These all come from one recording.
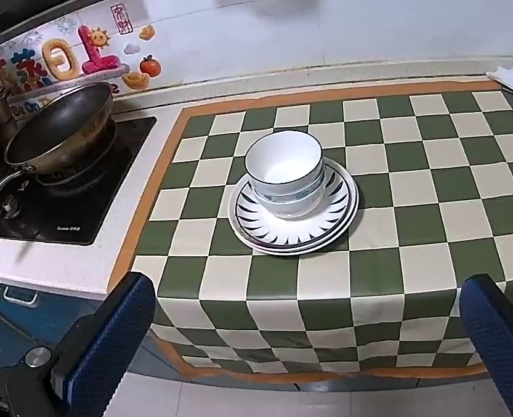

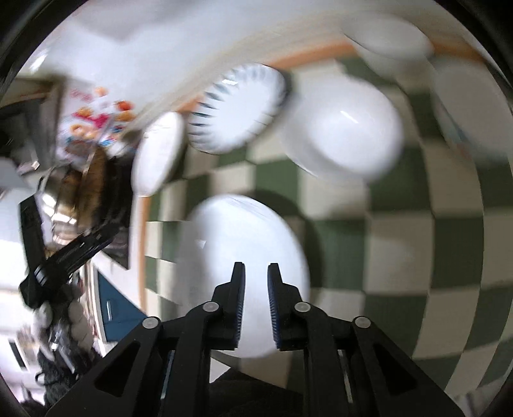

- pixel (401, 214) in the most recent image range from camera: 15.5 cm
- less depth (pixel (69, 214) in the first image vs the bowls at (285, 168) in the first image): the bowls at (285, 168) in the first image
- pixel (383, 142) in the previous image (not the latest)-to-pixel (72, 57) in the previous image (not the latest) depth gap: 22.2 cm
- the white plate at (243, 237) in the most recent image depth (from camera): 23.1 cm
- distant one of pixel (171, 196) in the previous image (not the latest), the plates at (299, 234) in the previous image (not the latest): pixel (171, 196) in the previous image (not the latest)
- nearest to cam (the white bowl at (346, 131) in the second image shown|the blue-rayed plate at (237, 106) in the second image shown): the white bowl
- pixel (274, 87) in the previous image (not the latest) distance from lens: 87.3 cm
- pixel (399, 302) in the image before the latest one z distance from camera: 48.4 cm
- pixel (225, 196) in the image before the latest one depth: 67.8 cm
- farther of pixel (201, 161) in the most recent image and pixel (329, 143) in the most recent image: pixel (201, 161) in the most recent image
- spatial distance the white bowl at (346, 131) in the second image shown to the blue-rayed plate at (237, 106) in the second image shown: 19.0 cm
